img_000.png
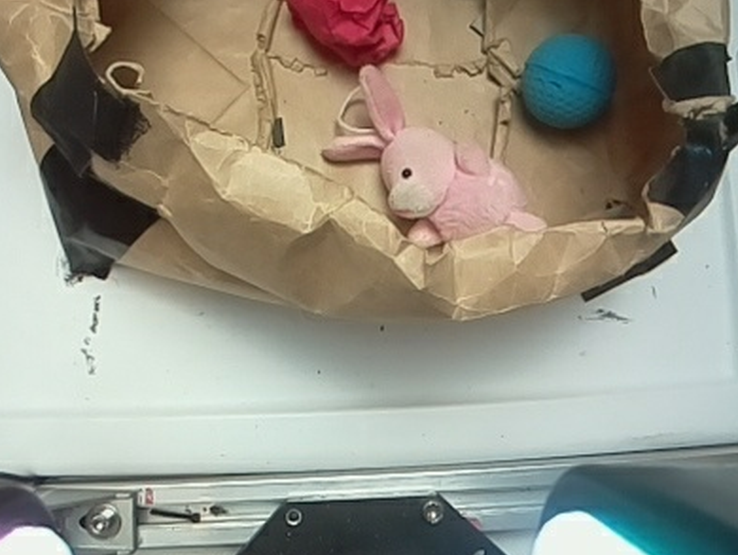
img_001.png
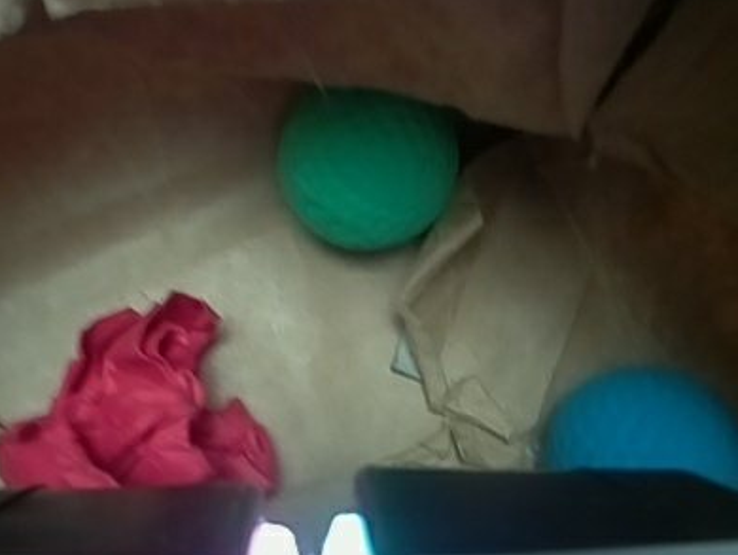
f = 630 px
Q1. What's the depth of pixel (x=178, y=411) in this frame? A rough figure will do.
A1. around 13 cm

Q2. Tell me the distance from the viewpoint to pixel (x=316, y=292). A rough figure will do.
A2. around 17 cm

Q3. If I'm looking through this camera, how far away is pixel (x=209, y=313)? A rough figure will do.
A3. around 15 cm

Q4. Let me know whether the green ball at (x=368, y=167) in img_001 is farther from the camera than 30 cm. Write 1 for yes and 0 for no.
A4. 0

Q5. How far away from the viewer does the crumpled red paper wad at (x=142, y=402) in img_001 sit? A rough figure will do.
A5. around 13 cm

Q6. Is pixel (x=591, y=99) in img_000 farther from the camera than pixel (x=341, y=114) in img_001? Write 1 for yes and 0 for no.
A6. 1

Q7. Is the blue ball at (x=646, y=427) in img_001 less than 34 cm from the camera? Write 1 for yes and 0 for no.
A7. 1

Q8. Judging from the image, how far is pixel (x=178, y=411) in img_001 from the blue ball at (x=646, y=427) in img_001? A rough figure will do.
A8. around 10 cm

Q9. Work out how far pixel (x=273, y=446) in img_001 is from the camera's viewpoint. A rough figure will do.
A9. around 16 cm

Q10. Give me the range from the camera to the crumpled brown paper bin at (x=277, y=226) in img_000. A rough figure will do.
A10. around 19 cm

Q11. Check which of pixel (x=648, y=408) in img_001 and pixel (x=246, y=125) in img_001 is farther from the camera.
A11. pixel (x=246, y=125) in img_001

